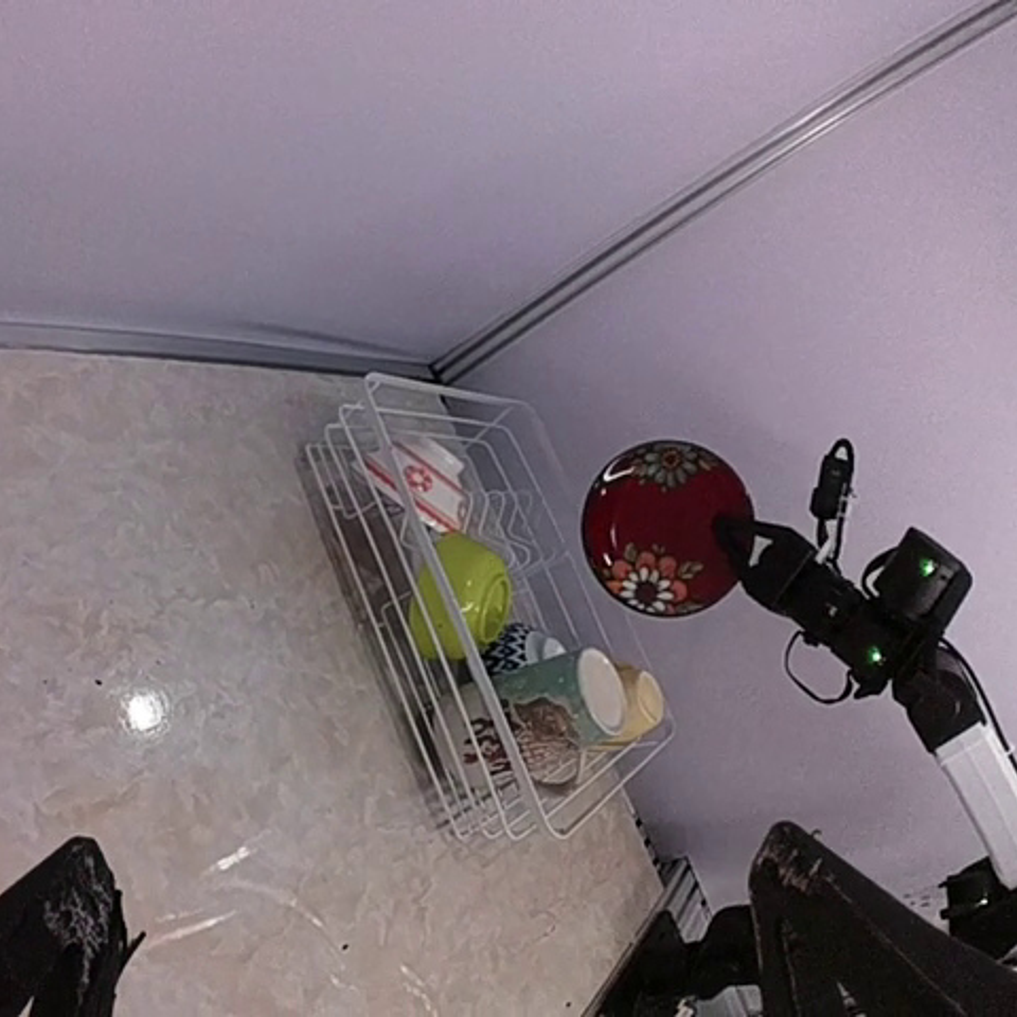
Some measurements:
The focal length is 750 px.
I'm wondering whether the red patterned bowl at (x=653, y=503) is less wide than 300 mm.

Yes

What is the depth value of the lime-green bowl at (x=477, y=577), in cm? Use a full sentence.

The lime-green bowl at (x=477, y=577) is at a depth of 59.5 cm.

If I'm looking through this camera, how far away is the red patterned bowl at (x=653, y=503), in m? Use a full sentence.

In this image, the depth of the red patterned bowl at (x=653, y=503) is roughly 0.658 m.

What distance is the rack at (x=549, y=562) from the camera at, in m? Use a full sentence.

Seen from the camera, the rack at (x=549, y=562) lies at a depth of 0.950 m.

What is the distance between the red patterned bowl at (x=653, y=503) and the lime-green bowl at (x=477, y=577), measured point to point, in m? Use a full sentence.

The actual distance between the red patterned bowl at (x=653, y=503) and the lime-green bowl at (x=477, y=577) is close to 0.187 m.

